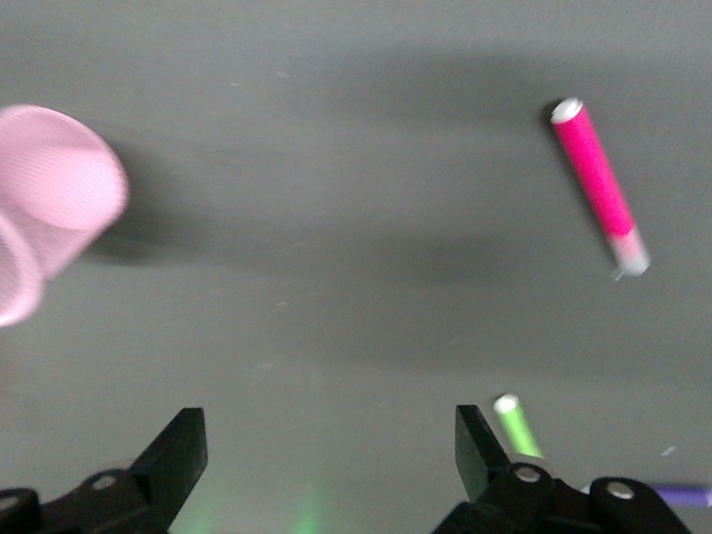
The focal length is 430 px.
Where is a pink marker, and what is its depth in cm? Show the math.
Location: (572, 122)
Edges: (587, 194), (616, 181)
Apparent size = sqrt((616 - 587)**2 + (194 - 181)**2) = 32 px
Real size ~ 1.8 cm
Distance = focal length * real size / apparent size = 430 * 1.8 / 32 = 24.2 cm
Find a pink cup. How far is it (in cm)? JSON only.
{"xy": [62, 178], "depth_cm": 27.3}
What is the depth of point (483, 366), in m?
0.361
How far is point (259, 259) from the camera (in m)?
0.307
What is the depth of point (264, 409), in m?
0.401
